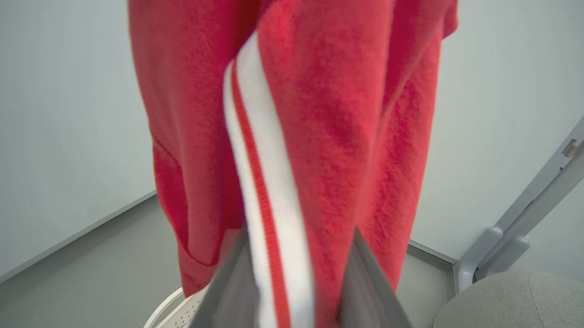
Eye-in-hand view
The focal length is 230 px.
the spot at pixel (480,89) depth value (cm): 47.5
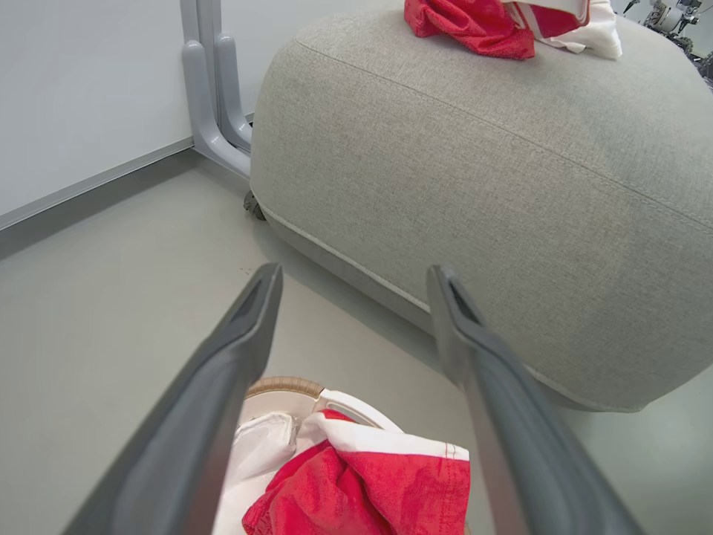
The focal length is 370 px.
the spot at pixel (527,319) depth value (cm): 36.5
